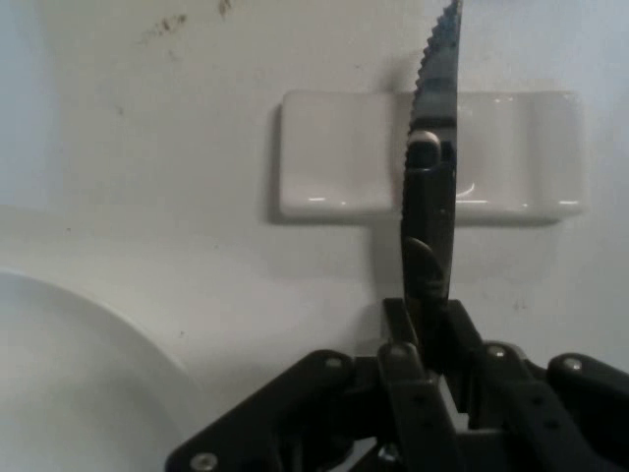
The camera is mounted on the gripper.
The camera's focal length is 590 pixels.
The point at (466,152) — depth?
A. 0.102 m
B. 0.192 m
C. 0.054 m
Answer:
B.
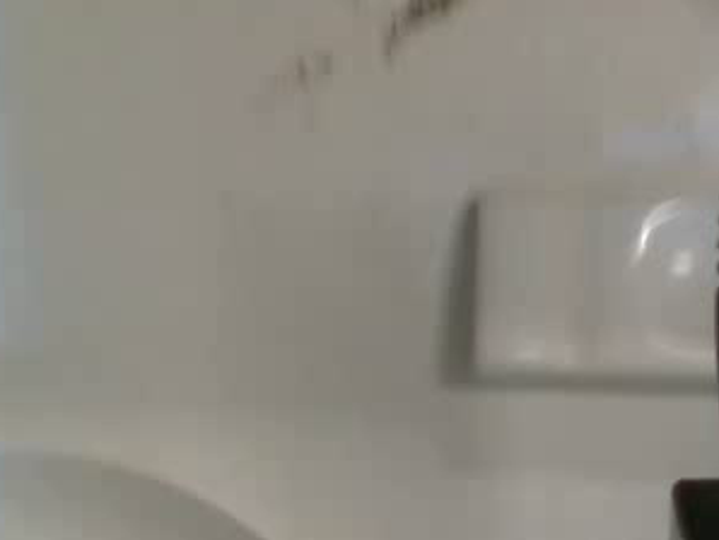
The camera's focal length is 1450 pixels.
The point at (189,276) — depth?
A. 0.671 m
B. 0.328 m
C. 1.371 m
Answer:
B.
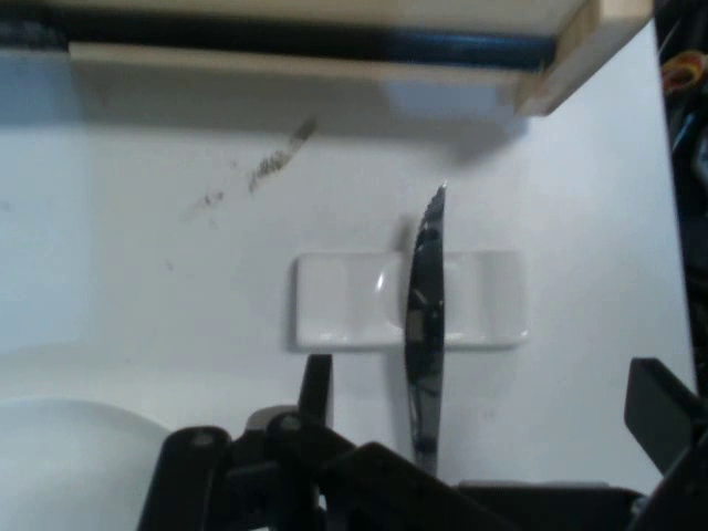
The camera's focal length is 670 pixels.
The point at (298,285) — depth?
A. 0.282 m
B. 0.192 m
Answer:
A.
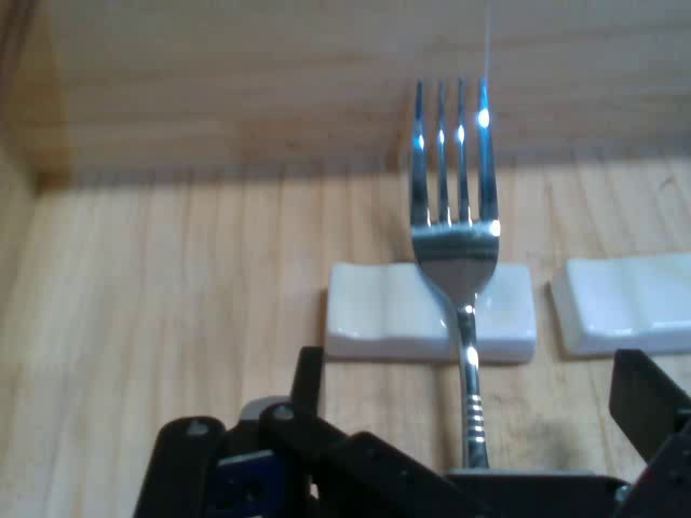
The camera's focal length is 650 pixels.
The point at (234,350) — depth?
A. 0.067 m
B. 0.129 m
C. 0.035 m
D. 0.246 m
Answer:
D.
